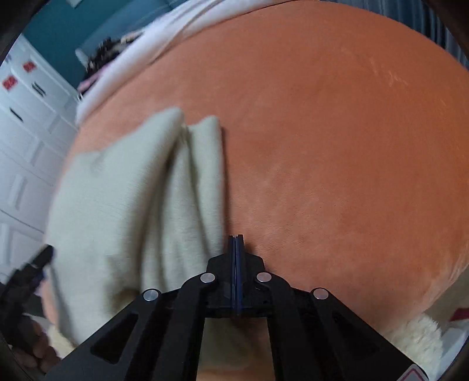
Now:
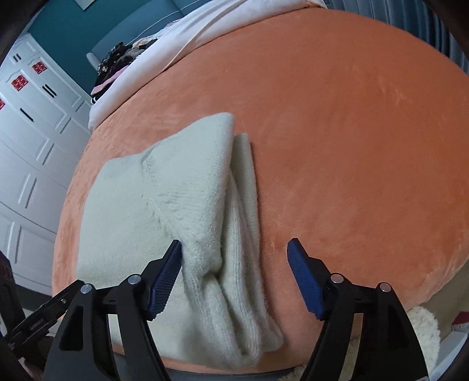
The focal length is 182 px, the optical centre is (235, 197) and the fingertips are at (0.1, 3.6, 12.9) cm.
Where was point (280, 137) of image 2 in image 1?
[256, 119]
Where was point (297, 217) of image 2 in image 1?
[272, 210]
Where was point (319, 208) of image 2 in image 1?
[300, 199]
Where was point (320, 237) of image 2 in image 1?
[299, 235]
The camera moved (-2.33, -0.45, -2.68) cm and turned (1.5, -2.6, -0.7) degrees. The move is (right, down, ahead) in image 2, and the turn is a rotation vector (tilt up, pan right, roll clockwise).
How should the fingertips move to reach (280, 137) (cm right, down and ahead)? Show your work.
Same point in image 1: (256, 119)
Lens distortion: too large to triangulate
Depth by eye: about 20.9 cm
Right of the camera: about 5.5 cm
Down from the camera: about -7.3 cm
From the fingertips = (right, down, depth) - fingertips = (5.5, -7.3, 20.9) - (0.1, 3.6, 12.9) = (5.4, -10.9, 8.0) cm
Between the fingers? no
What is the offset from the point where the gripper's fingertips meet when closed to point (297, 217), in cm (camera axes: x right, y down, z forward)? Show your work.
Same point in image 1: (272, 210)
Lens distortion: too large to triangulate
Depth by eye: about 16.1 cm
Right of the camera: about 5.8 cm
Down from the camera: about 1.8 cm
From the fingertips = (right, down, depth) - fingertips = (5.8, 1.8, 16.1) - (0.1, 3.6, 12.9) = (5.7, -1.8, 3.2) cm
Between the fingers? no
